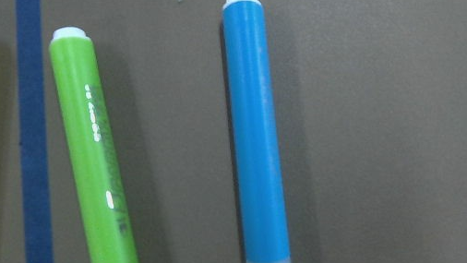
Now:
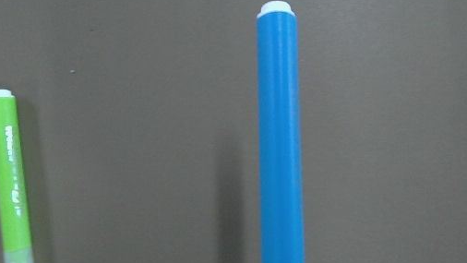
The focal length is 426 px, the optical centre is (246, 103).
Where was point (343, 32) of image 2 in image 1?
out of view
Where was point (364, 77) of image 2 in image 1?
out of view
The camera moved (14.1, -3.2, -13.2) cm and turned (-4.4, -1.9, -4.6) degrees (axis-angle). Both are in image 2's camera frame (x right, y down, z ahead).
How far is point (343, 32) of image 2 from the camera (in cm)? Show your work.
In image 1: out of view, so can't triangulate
Depth by eye ≈ 28.1 cm
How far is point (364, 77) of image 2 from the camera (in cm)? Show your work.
In image 1: out of view, so can't triangulate
Depth by eye ≈ 27.5 cm
